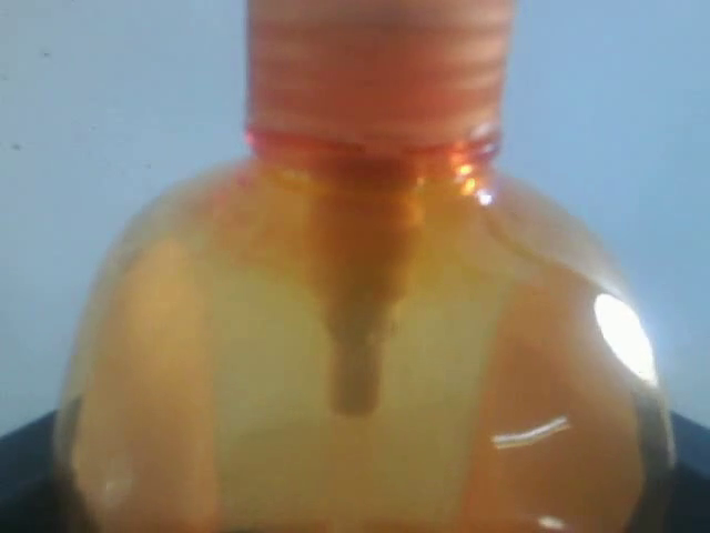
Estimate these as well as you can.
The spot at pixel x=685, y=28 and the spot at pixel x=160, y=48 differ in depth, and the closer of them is the spot at pixel x=160, y=48.
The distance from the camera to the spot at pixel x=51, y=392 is four hundred sixty-two millimetres.
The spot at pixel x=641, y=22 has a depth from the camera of five hundred twenty-nine millimetres.
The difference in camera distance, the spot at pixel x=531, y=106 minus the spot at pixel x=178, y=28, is one hundred fourteen millimetres.
